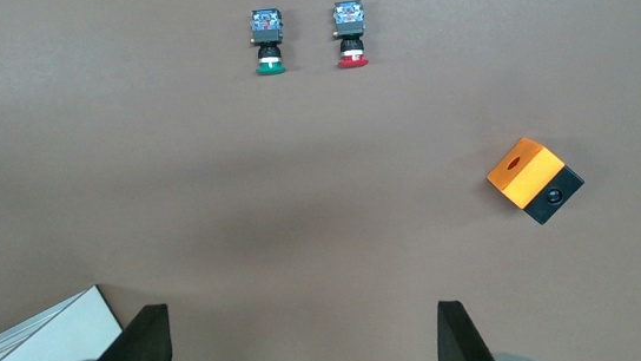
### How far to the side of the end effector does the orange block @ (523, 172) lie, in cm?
Right 23.6 centimetres.

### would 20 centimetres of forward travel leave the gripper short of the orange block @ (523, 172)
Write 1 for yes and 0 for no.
1

